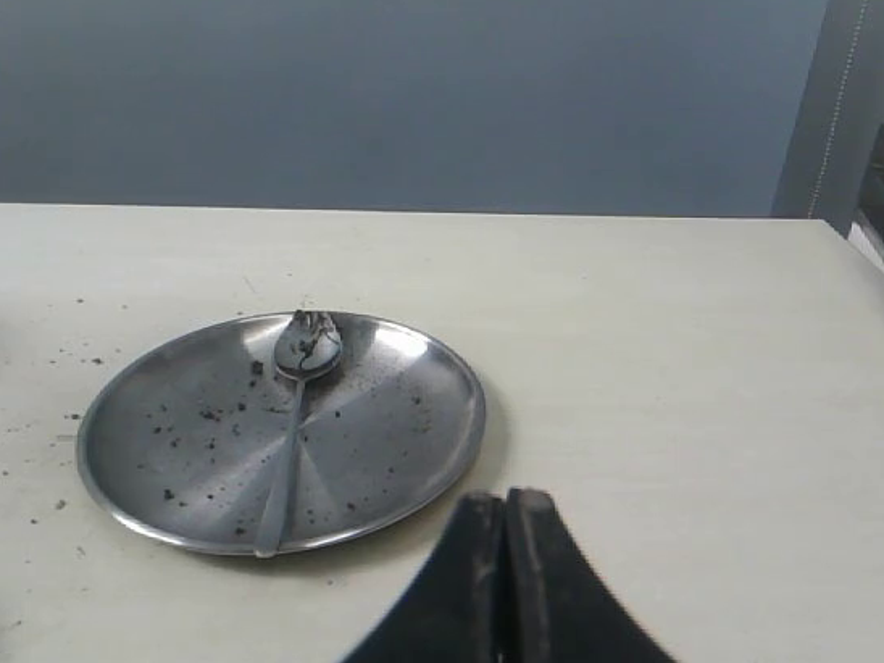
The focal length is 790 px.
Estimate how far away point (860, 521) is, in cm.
40.2
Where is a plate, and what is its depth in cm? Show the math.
Position in the image: (189, 450)
Opposite edges: (79, 473), (482, 392)
Span in the image = sqrt((482 - 79)^2 + (473 - 392)^2) = 411 px
Actual span: about 19.9 cm
Distance from the camera = focal length * actual span / span in the image = 790 * 19.9 / 411 = 38.3 cm
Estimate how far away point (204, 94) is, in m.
0.871
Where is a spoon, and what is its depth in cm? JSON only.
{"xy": [294, 412], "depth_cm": 43.1}
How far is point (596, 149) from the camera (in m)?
0.949
